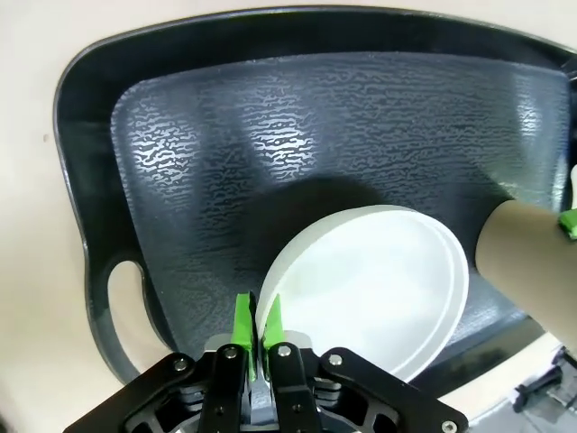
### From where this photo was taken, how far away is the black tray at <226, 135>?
Around 15 cm.

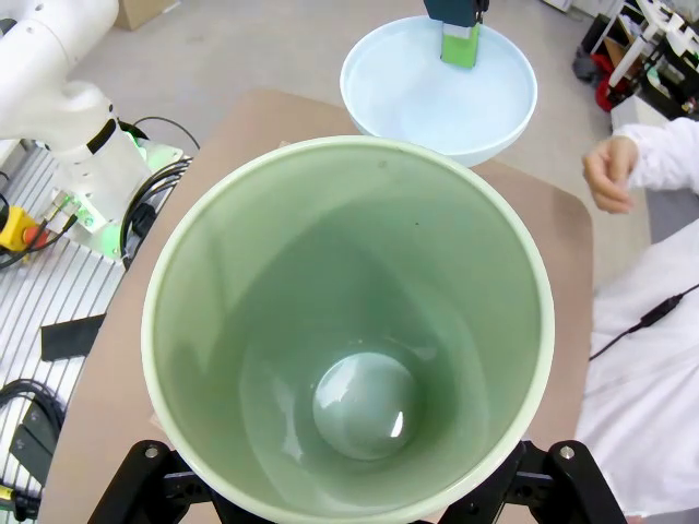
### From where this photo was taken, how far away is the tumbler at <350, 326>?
Around 17 cm.

